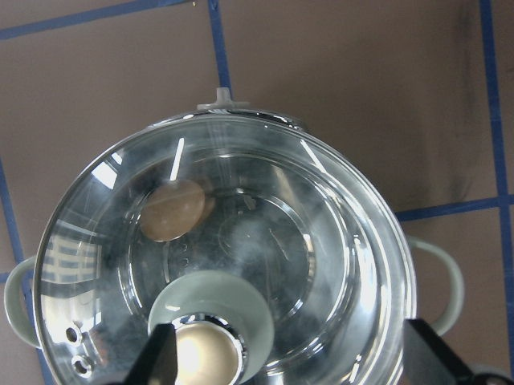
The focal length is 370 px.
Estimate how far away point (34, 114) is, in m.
0.36
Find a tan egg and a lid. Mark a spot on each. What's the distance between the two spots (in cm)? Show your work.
Tan egg: at (172, 210), depth ≈ 29.1 cm
Lid: at (230, 192), depth ≈ 31.6 cm
Offset in the image plane ≈ 4.6 cm
Depth offset = 31.6 - 29.1 = 2.5 cm
Straight-line distance = sqrt(offset in the image plane^2 + depth offset^2) = sqrt(4.6^2 + 2.5^2) = 5.2 cm
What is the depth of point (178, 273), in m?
0.33
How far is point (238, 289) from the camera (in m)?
0.20
